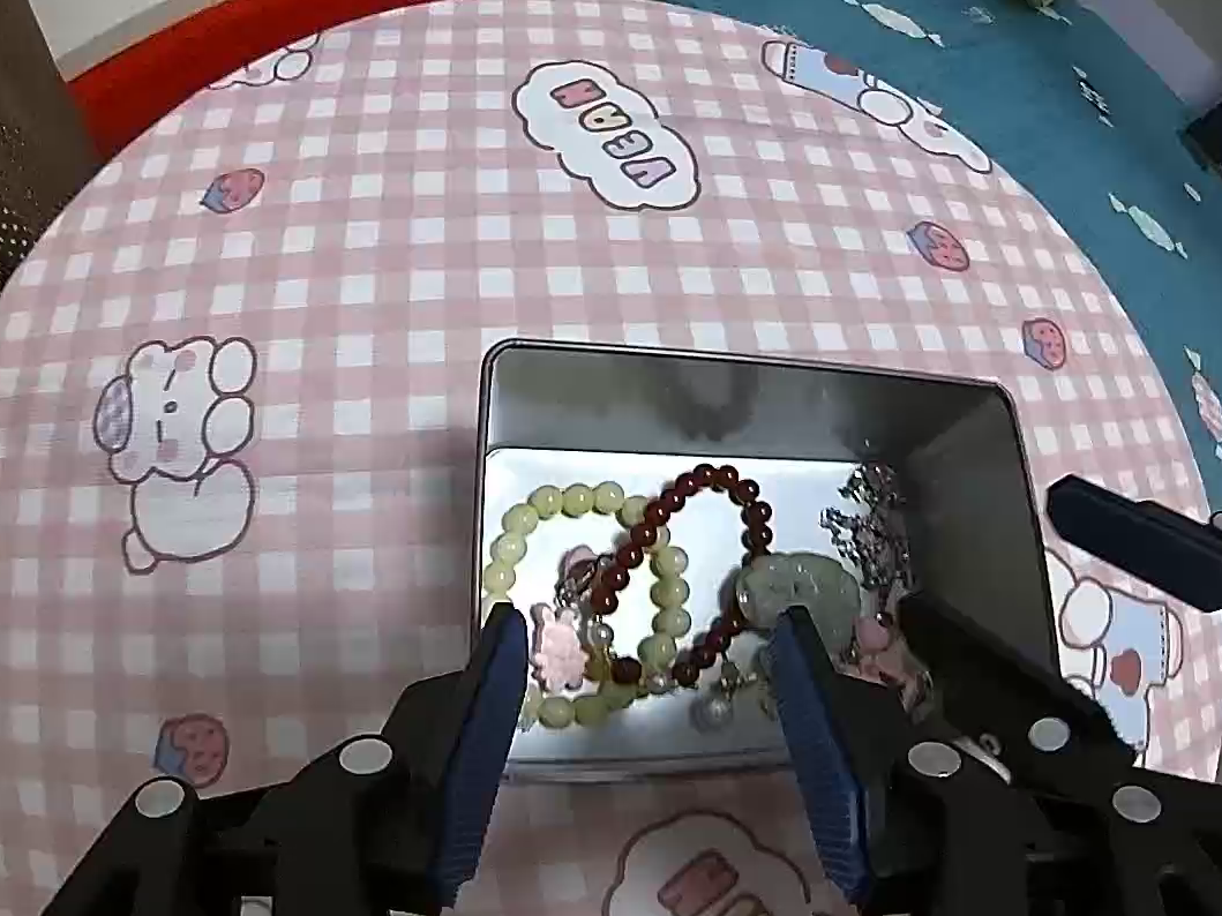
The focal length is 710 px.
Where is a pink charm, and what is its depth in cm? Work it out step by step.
Pixel: (554, 631)
Edge pixels: (558, 609), (558, 691)
Span in the image = 691 - 609 = 82 px
True span ≈ 2.4 cm
Depth = focal length * true span / span in the image = 710 * 2.4 / 82 = 20.8 cm
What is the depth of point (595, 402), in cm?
18.3
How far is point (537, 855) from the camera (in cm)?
17.2
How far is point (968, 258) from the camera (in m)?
0.297
